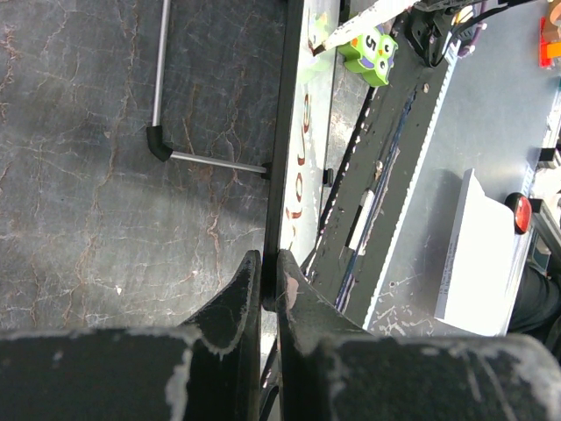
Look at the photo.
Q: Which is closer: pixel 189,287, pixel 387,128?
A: Pixel 189,287
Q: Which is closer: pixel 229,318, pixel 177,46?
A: Pixel 229,318
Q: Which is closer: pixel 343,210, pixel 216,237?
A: Pixel 216,237
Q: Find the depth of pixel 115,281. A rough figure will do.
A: About 258 millimetres
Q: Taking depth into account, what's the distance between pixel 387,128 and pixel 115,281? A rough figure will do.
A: About 330 millimetres
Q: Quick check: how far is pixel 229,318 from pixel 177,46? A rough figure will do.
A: About 244 millimetres
